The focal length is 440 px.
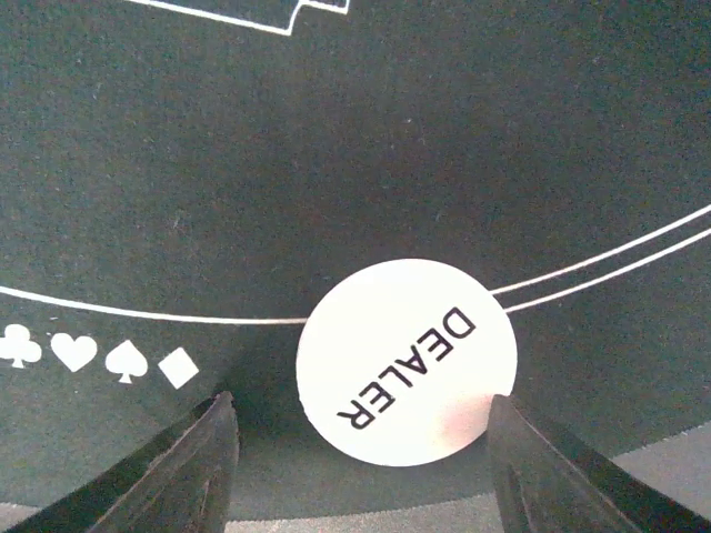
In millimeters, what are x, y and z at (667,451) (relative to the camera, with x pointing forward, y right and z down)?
(107, 79, 46)

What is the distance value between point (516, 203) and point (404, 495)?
0.238ft

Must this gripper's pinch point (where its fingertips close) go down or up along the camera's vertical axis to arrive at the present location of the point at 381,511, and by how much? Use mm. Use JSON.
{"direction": "down", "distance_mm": 26}

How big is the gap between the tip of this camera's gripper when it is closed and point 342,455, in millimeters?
12

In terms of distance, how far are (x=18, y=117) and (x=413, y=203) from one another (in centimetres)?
7.4

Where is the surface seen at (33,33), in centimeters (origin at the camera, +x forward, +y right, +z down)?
(7.4, -5.5, -4.0)

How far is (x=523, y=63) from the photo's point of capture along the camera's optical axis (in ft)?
0.266

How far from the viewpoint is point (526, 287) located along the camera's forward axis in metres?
0.092

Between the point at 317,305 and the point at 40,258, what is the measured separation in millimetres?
55

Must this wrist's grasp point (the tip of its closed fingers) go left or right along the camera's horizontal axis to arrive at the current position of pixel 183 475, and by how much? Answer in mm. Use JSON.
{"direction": "left", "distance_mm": 29}

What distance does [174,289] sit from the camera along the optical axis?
0.286 feet

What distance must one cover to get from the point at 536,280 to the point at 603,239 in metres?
0.017

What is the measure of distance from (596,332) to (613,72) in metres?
0.054

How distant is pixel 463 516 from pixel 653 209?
0.085 metres

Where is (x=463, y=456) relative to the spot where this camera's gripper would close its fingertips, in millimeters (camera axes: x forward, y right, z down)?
(7, 24, 11)

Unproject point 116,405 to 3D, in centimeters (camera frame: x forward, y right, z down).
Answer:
(9.3, -5.1, 3.0)

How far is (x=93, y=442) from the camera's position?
0.095 meters

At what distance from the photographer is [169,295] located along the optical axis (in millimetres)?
87

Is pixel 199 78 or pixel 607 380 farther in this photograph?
pixel 607 380

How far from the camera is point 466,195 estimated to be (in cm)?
8.7

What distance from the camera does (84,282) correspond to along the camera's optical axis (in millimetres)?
85

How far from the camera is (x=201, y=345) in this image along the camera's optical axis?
0.297 ft

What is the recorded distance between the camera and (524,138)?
0.085 meters
